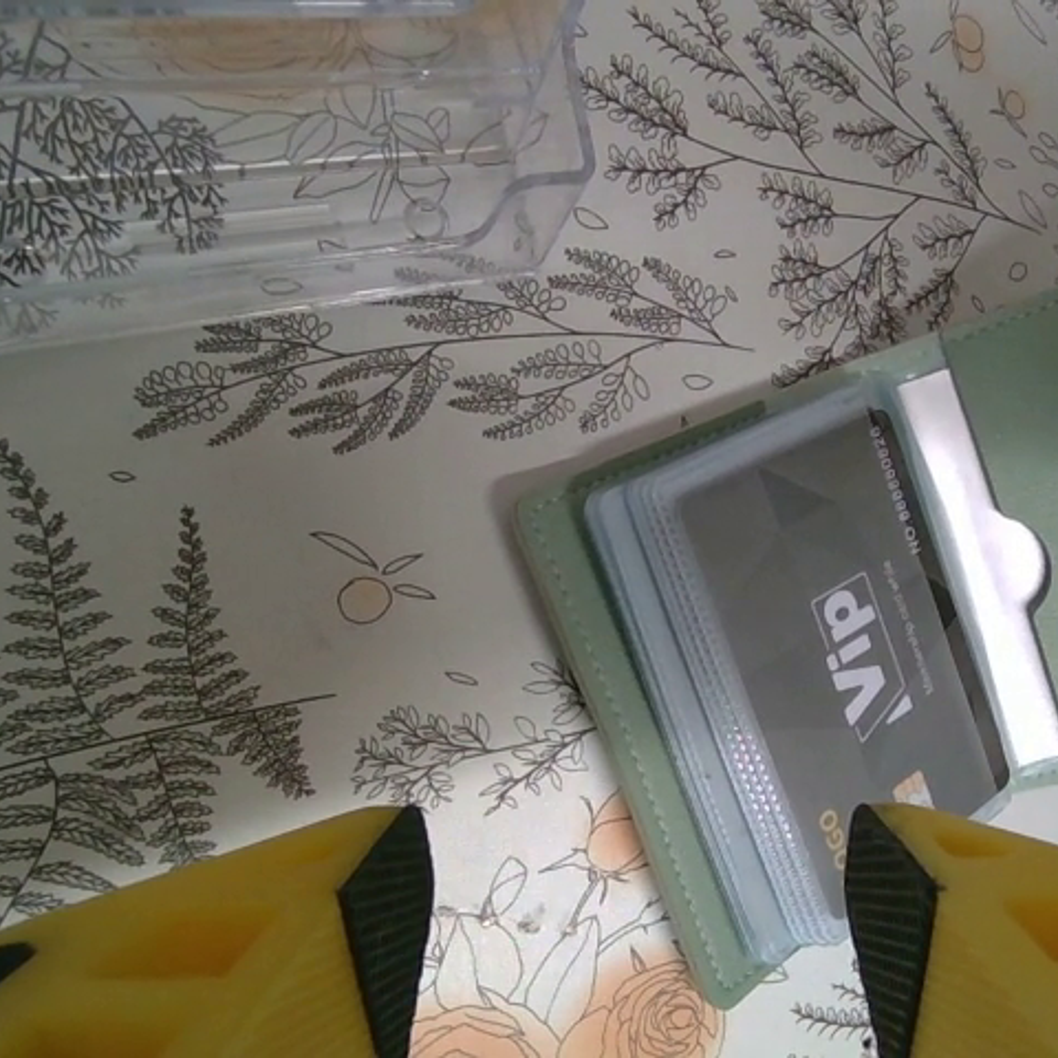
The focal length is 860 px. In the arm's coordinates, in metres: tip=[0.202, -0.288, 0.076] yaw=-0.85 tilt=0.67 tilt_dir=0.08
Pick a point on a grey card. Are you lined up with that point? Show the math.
Grey card: pixel (807, 538)
Spot straight below the gripper: (483, 750)
Error right in the image ≈ 0.060 m
Error up in the image ≈ 0.036 m
Image right, in the arm's axes = (cos(yaw), sin(yaw)) = (cos(-0.85), sin(-0.85)) = (0.660, -0.751)
Image up, in the arm's axes = (-sin(yaw), cos(yaw)) = (0.751, 0.660)
Move = error right · image right + error up · image up = 0.060 · (0.660, -0.751) + 0.036 · (0.751, 0.660) = (0.067, -0.021) m
Goal = tip + move = (0.202, -0.288) + (0.067, -0.021) = (0.269, -0.309) m
Distance to move = √(0.067² + (-0.021)²) = 0.070 m
Lined up (within 0.02 m)? 0.070 ≥ 0.02, so no
